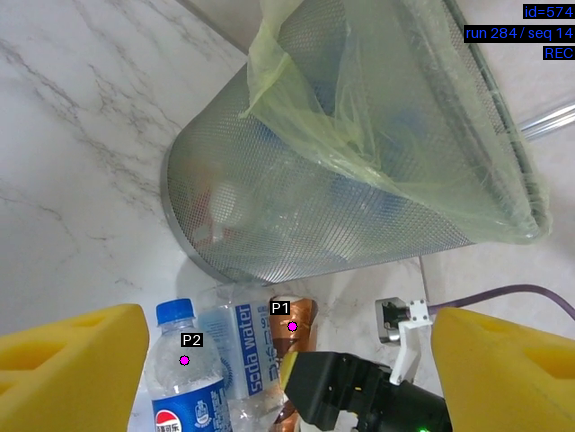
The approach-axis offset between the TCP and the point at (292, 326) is 18.5 cm.
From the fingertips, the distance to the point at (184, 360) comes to 21.7 cm.
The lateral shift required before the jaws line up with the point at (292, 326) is 0.2 cm to the right.
